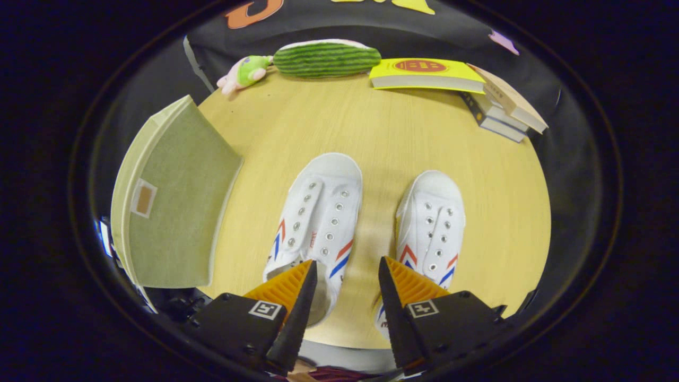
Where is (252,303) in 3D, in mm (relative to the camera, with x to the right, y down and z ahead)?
(-51, 70, 63)

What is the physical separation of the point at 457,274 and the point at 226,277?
0.346 m

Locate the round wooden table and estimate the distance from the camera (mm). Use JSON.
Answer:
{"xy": [392, 127], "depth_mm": 276}

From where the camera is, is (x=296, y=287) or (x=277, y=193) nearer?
(x=296, y=287)

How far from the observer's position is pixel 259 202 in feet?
0.749

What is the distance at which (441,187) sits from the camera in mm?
188

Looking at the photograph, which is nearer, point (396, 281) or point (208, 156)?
point (396, 281)

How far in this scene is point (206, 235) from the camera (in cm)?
19.2

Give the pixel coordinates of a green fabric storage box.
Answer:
[175, 207]

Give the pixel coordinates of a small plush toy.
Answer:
[246,71]

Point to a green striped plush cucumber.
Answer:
(326, 58)

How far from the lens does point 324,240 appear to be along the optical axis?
17.0cm

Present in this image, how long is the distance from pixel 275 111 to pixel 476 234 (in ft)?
1.507

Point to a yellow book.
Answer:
[424,74]

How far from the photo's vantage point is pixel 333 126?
0.927 ft

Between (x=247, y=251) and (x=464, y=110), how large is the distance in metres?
0.565

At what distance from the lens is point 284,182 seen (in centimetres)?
23.7

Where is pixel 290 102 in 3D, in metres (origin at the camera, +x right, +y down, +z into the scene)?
(-0.123, -0.238, 0.323)

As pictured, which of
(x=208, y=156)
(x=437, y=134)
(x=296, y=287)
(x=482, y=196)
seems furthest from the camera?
(x=437, y=134)

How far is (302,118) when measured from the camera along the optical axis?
295 millimetres

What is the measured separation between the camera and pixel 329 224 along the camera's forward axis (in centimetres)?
17.8

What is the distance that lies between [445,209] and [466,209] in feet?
0.252
